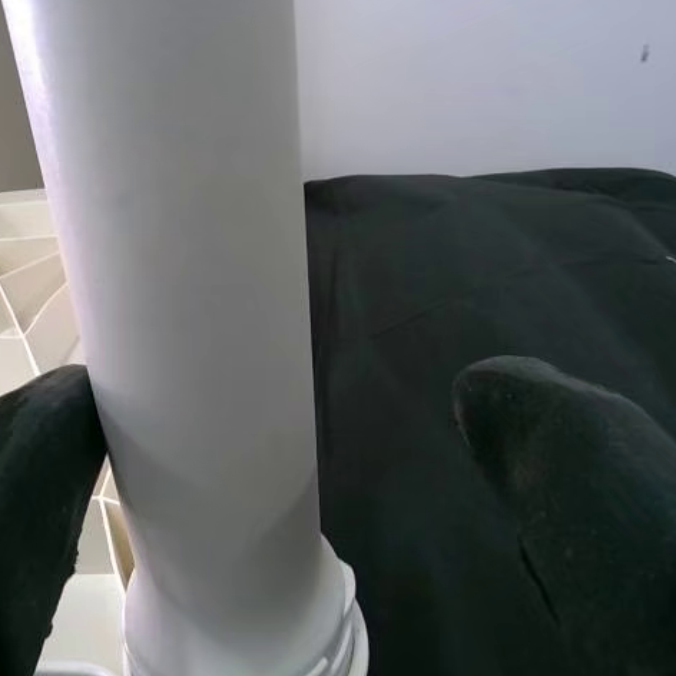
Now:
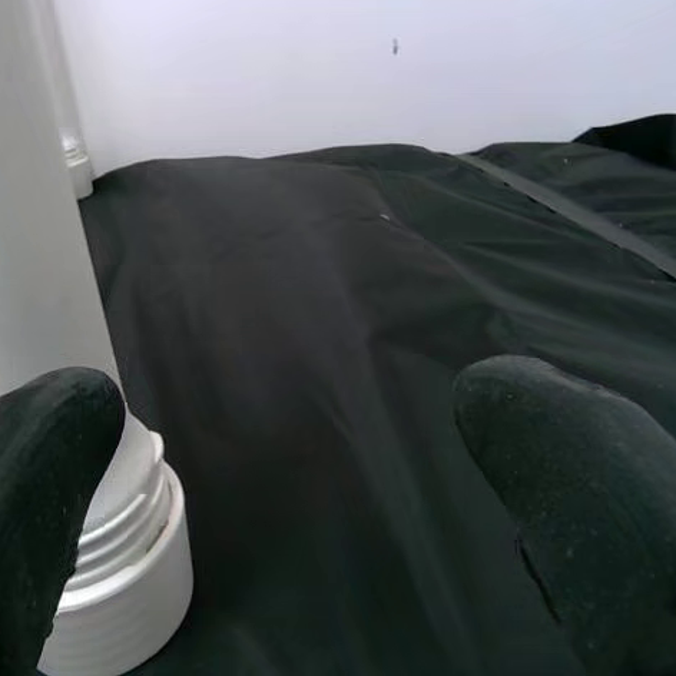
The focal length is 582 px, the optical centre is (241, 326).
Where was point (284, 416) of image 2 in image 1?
hidden
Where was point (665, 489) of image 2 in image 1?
on the gripper
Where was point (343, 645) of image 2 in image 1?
out of view
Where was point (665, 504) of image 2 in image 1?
on the gripper
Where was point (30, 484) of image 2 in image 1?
on the gripper
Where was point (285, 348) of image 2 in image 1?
hidden
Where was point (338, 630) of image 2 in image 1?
out of view
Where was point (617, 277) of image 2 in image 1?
out of view
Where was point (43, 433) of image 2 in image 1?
on the gripper
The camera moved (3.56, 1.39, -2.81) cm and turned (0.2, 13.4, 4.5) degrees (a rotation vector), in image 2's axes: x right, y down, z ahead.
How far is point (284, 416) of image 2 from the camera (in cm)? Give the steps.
In image 1: hidden, so can't triangulate
Depth ≈ 28.2 cm
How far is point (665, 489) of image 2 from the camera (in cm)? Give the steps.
In image 1: it moves with the camera, so can't triangulate
Depth ≈ 6.2 cm
